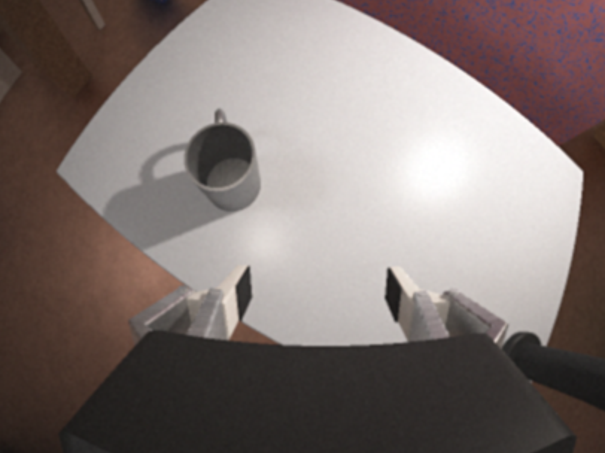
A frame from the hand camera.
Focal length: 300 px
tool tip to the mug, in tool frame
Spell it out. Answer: Five inches left / two inches up / nine inches forward
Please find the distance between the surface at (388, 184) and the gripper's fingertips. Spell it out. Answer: Ten inches
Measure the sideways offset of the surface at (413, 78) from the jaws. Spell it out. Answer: Six inches right
